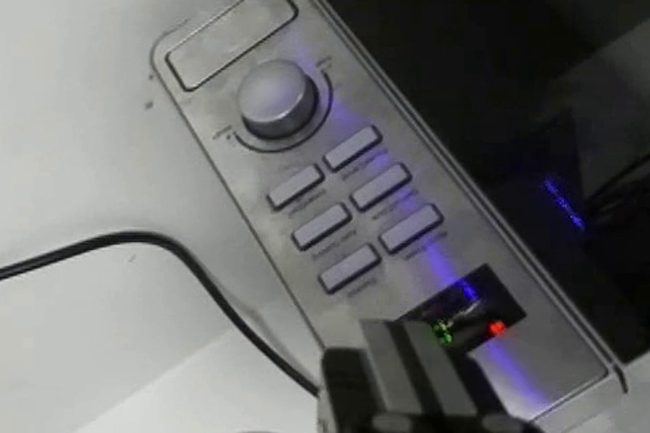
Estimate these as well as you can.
> How wide is the round knob near (277, 89) where the fingers would close on it? Round it.
about 3 cm
